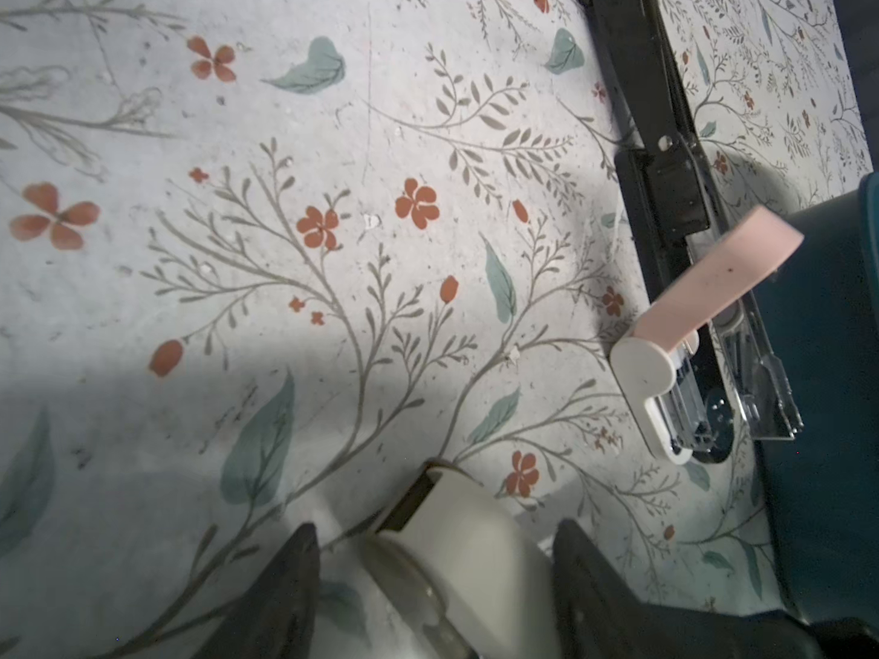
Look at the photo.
1. Splitting the image down the middle, would the left piece hold less or more of the long black stapler at <645, 106> than the right piece?
Less
2. Swiping the long black stapler at <645, 106> away from the gripper: left or right, from the camera's view?
Right
